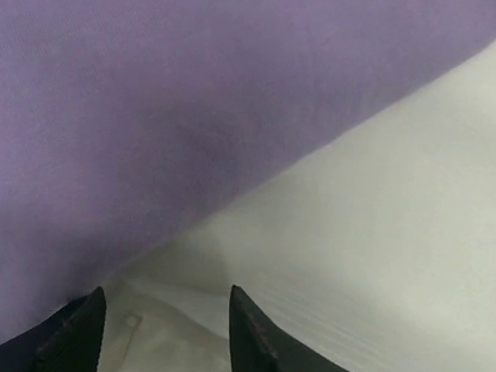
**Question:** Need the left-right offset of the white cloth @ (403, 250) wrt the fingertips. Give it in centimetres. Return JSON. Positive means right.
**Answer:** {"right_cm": 7.9}

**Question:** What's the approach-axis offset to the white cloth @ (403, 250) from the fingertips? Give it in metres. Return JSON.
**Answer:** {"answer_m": 0.014}

